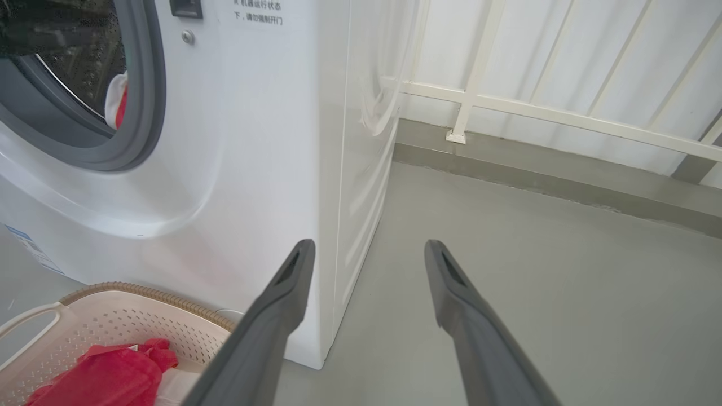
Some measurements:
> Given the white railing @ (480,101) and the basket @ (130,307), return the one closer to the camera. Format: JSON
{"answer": "basket"}
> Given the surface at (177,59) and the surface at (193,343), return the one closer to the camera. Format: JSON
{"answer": "surface at (177,59)"}
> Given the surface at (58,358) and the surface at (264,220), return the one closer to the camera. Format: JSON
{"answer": "surface at (264,220)"}
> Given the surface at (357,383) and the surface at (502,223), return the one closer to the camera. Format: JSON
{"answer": "surface at (357,383)"}
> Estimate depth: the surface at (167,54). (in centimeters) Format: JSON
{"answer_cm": 18.4}
